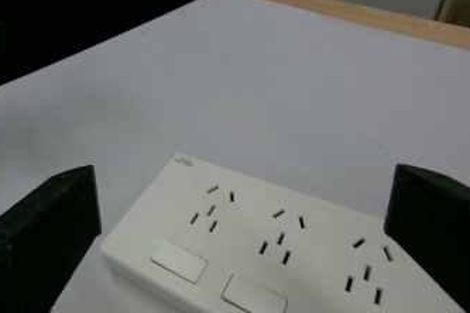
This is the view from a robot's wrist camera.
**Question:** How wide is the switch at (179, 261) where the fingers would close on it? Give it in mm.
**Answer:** About 12 mm.

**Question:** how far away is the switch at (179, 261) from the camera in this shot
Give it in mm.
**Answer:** The switch at (179, 261) sits about 164 mm away.

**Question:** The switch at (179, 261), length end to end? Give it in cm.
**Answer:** Roughly 2.8 cm.

